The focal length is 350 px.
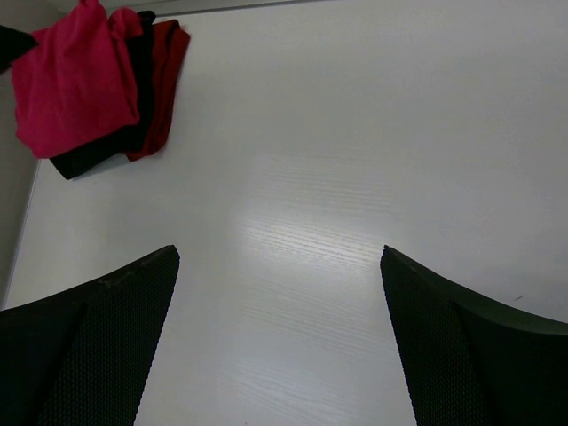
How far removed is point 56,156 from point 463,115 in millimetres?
572

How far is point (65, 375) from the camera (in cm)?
7.7

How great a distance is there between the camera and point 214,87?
19.47 inches

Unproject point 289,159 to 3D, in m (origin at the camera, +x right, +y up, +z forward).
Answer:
(-0.003, 0.063, 0.432)

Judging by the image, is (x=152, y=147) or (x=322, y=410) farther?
(x=152, y=147)

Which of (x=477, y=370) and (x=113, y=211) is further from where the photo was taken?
(x=113, y=211)

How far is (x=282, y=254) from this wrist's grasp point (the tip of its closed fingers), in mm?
270

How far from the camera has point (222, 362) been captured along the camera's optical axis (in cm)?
42.6

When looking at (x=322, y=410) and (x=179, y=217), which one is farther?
(x=179, y=217)

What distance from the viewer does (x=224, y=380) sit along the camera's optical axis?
0.421 metres

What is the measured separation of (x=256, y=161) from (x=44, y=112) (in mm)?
324

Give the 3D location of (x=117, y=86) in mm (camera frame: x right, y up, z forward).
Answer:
(-234, 166, 463)

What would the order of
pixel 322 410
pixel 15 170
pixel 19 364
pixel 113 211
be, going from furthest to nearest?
pixel 15 170 > pixel 113 211 > pixel 322 410 > pixel 19 364

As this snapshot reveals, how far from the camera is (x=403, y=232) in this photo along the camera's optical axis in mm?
368

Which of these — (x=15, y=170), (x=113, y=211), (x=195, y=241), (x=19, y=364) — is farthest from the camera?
(x=15, y=170)

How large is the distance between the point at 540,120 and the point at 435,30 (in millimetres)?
149

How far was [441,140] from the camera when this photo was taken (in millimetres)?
367

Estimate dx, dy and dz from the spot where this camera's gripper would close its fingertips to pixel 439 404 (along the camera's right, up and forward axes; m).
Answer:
(0.045, -0.032, -0.057)

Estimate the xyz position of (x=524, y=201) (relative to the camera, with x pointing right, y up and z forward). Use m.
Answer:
(0.222, 0.009, 0.330)

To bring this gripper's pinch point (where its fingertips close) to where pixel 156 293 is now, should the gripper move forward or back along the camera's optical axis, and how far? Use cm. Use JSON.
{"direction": "back", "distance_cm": 2.1}

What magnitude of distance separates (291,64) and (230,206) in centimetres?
20.1

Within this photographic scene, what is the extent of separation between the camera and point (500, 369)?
6.5 cm

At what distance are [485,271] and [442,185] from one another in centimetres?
9.4

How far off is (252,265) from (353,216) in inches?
5.46

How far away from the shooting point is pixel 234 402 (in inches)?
16.23

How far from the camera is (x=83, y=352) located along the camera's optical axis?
84mm

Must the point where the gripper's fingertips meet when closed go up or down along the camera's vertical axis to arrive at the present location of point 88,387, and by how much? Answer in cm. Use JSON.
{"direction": "down", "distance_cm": 2.5}
